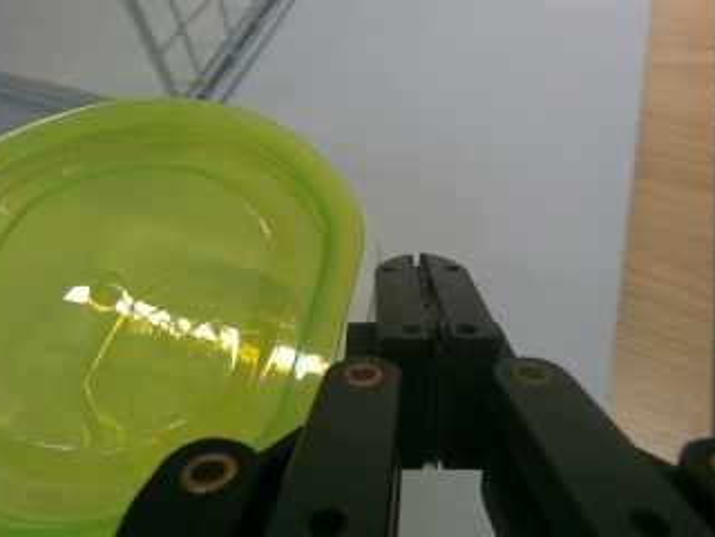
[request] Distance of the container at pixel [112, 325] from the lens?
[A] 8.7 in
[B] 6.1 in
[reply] B
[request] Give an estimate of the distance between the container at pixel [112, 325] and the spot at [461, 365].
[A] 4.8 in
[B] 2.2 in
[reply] A
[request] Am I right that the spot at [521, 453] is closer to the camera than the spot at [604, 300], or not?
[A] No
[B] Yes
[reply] B
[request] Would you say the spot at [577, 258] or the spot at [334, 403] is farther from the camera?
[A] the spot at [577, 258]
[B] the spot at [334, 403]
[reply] A
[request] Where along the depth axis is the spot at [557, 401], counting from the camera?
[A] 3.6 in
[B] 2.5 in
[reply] B
